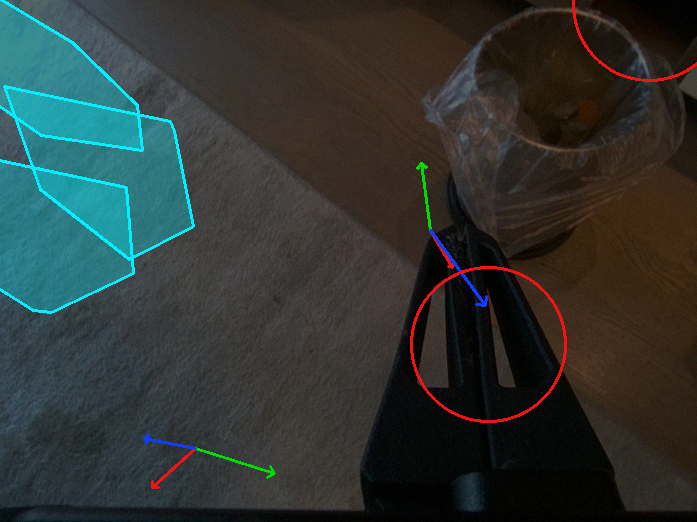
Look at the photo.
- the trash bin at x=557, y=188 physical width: 10.6 in.
